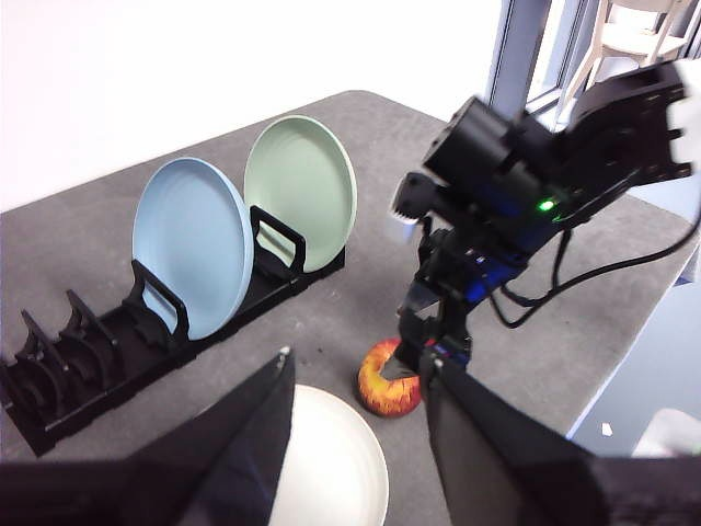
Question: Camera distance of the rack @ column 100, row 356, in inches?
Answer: 20.7 inches

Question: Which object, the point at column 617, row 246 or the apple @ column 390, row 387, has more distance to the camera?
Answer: the point at column 617, row 246

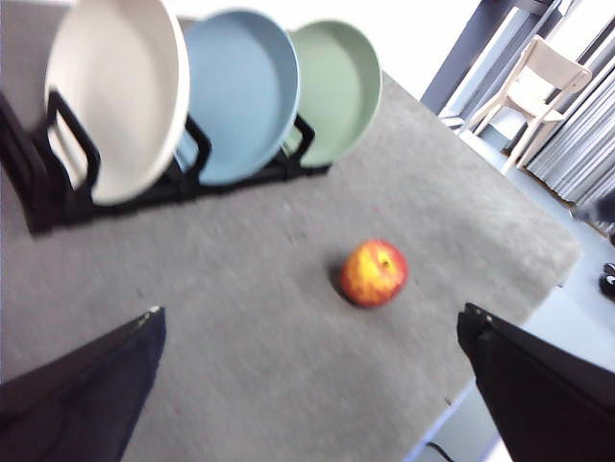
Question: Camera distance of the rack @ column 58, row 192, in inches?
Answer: 16.2 inches

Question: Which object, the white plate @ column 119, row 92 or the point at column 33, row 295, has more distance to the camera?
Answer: the white plate @ column 119, row 92

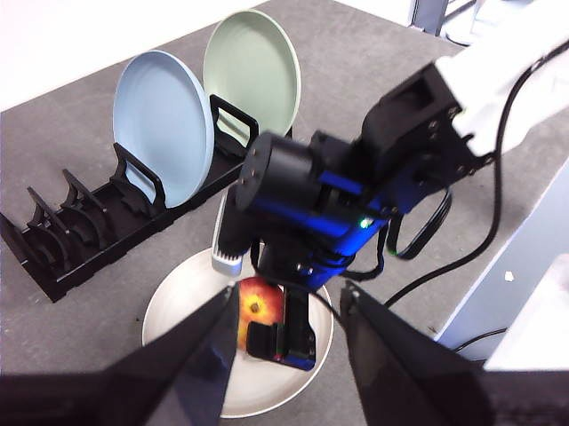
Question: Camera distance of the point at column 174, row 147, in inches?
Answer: 21.1 inches

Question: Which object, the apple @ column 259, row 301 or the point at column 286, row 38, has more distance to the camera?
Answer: the point at column 286, row 38

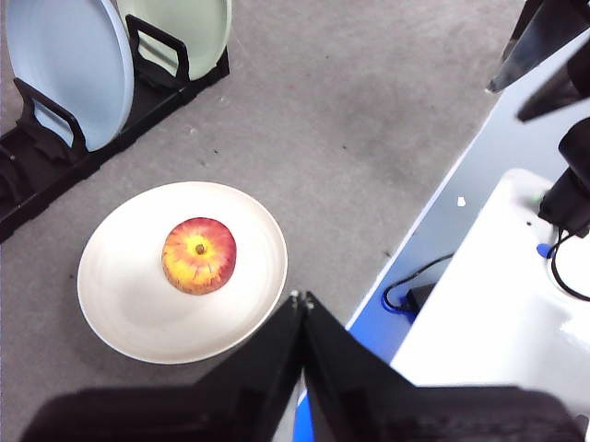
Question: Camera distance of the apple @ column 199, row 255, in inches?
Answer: 15.7 inches

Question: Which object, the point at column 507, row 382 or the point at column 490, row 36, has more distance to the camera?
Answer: the point at column 490, row 36

